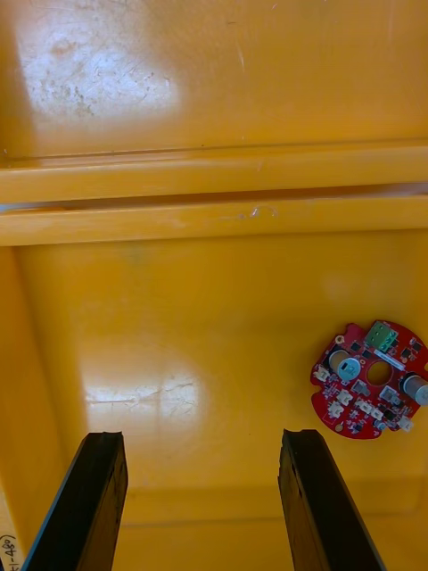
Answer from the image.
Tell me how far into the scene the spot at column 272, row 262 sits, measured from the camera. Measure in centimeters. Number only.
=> 23.1
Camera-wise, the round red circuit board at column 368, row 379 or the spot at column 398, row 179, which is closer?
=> spot at column 398, row 179
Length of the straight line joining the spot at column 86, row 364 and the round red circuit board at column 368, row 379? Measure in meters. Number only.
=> 0.207
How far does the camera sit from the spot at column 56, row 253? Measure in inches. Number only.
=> 9.0
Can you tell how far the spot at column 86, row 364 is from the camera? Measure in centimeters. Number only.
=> 25.5
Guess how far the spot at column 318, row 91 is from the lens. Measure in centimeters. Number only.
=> 19.8
